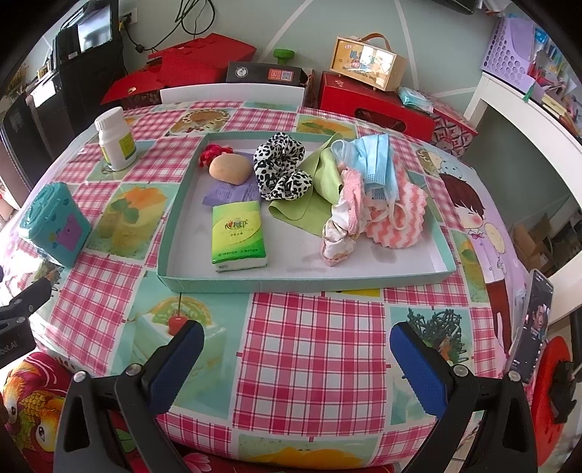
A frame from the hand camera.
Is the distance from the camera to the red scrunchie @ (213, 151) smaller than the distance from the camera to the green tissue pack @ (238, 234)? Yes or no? no
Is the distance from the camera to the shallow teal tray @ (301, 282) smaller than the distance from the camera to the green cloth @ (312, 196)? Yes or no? yes
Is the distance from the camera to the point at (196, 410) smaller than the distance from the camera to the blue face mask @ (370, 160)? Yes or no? yes
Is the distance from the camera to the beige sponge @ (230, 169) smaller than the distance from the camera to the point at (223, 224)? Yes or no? no
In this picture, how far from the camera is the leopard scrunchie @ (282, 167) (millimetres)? Roughly 240 millimetres from the viewpoint.
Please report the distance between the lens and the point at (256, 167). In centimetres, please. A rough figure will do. The point at (256, 167) sits about 22 centimetres away.
